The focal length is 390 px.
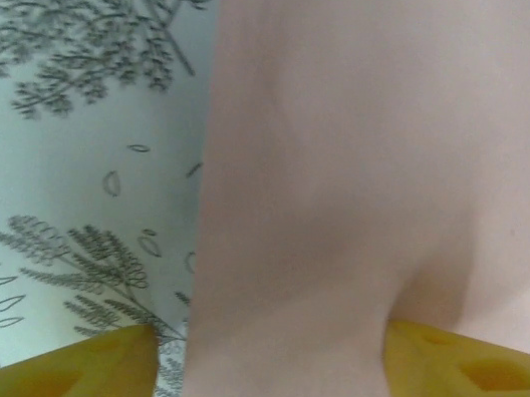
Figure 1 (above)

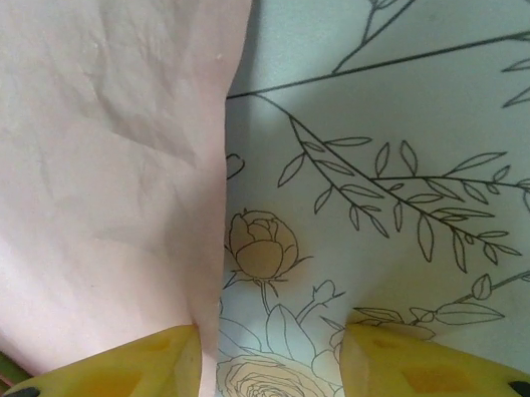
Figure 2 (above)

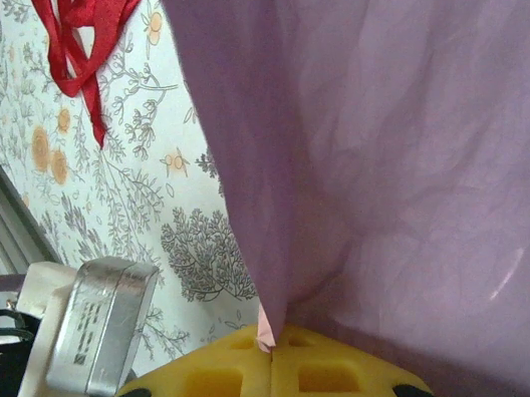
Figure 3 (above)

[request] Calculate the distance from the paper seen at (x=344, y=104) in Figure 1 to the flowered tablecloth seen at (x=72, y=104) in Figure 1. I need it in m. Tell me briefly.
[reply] ~0.053 m
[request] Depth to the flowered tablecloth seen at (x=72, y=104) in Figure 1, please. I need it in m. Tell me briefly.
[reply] That's 0.074 m.
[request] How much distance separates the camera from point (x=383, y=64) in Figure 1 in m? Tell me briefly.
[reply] The depth is 0.076 m.
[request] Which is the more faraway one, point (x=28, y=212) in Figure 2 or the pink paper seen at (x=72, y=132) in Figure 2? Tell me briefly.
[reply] It would be point (x=28, y=212) in Figure 2.
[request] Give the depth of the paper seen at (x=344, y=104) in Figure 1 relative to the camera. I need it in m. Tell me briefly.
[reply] About 0.078 m.
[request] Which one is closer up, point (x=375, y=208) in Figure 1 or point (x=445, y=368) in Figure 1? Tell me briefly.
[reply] That would be point (x=445, y=368) in Figure 1.
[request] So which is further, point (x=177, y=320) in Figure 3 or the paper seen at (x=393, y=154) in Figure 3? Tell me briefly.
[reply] Point (x=177, y=320) in Figure 3 is deeper.
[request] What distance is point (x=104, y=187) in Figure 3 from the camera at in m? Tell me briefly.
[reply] I'd estimate 0.270 m.
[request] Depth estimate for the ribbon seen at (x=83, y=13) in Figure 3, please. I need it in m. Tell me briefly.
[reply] Close to 0.237 m.
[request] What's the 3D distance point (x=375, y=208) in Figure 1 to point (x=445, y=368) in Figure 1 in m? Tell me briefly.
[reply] Roughly 0.035 m in a straight line.
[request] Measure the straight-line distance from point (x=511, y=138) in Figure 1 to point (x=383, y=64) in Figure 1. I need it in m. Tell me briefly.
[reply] They're about 0.035 m apart.
